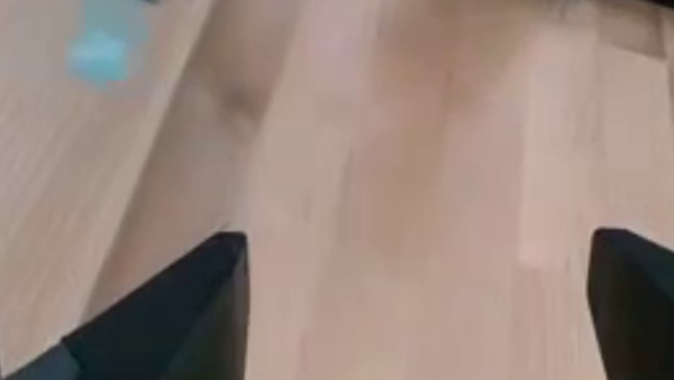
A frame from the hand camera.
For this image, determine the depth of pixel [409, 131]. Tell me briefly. Roughly 464 mm from the viewpoint.
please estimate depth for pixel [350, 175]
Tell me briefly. Maybe 436 mm.
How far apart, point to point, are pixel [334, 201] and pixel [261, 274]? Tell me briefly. 57 mm or so.
